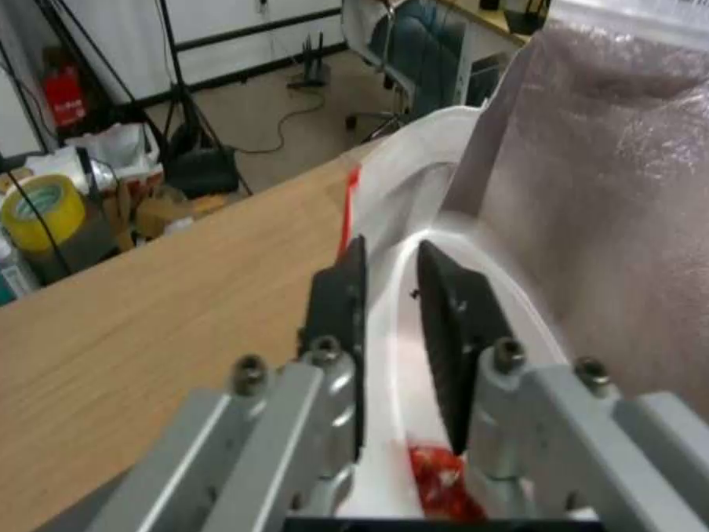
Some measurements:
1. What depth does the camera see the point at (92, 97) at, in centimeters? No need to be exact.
Roughly 208 cm
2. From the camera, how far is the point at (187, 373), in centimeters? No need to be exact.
Roughly 44 cm
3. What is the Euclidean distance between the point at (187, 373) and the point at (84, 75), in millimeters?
Roughly 2214 mm
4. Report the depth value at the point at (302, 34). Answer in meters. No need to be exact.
Roughly 2.94 m
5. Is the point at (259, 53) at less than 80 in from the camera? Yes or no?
No
